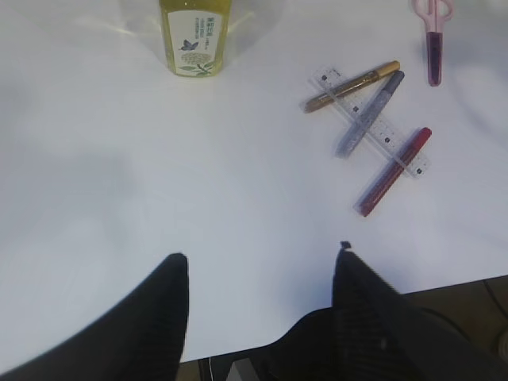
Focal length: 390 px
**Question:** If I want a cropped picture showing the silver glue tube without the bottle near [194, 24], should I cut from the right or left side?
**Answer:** left

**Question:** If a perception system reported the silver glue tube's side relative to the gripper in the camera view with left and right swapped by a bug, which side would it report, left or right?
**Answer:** left

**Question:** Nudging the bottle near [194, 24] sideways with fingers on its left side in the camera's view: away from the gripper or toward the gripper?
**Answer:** toward the gripper

